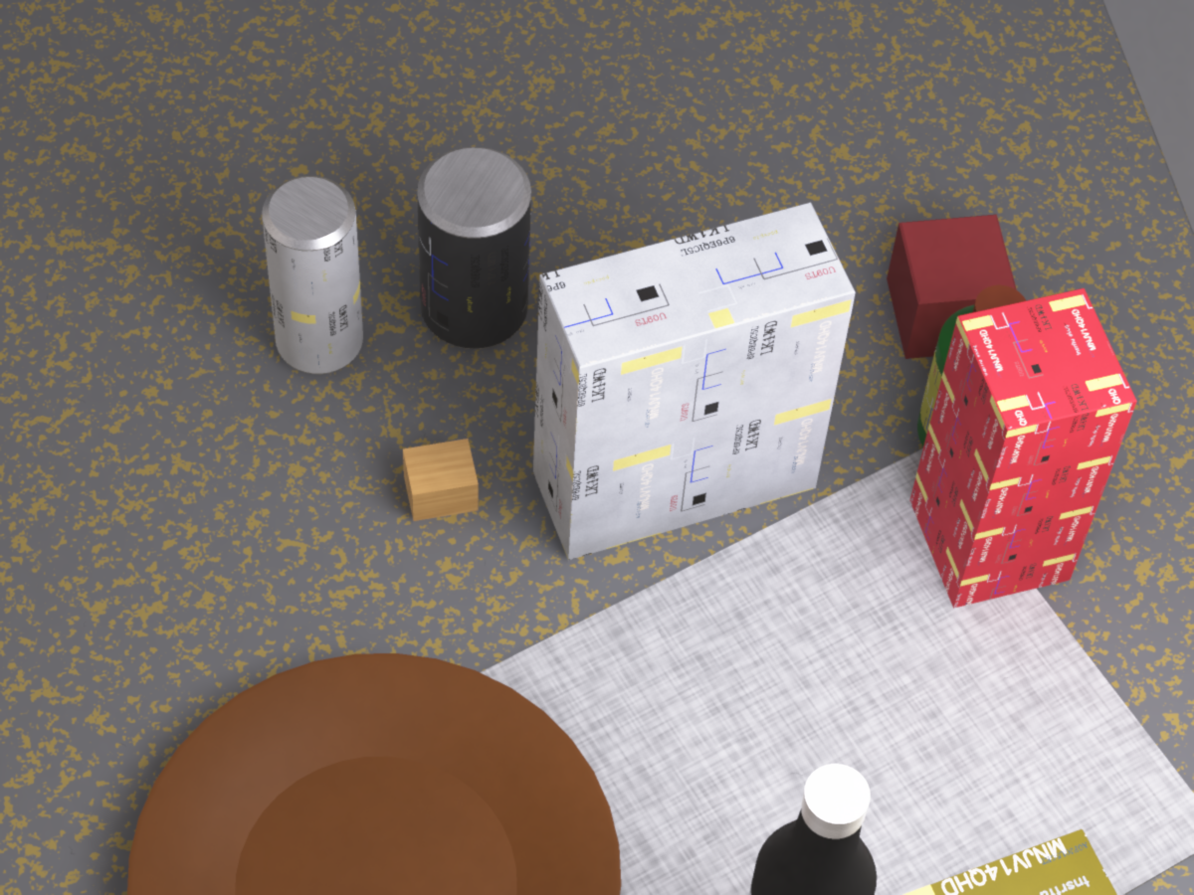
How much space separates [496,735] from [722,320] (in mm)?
267

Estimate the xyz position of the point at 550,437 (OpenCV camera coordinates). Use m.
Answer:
(-0.026, -0.006, 1.542)

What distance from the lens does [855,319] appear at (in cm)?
169.0

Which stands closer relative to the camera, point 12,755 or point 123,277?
point 12,755

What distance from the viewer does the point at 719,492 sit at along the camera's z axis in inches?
62.45

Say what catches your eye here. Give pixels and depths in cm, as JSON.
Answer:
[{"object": "can", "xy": [313, 273], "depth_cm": 156.2}, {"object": "block", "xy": [441, 479], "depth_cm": 158.3}]

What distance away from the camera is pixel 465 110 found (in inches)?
69.56

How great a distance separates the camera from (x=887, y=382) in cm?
166.6

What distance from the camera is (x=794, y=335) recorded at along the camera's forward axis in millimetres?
1469

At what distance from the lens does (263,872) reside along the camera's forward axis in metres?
1.473

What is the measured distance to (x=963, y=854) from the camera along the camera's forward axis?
1.498 metres

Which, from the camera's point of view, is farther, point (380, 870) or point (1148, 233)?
point (1148, 233)

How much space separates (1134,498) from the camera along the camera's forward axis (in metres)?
1.628

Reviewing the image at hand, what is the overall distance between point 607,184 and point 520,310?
0.424ft

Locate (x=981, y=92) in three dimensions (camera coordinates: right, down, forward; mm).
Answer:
(252, -232, 1791)

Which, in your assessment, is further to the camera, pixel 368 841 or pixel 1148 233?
pixel 1148 233

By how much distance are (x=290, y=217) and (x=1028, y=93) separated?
527mm

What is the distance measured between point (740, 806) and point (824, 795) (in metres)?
0.252
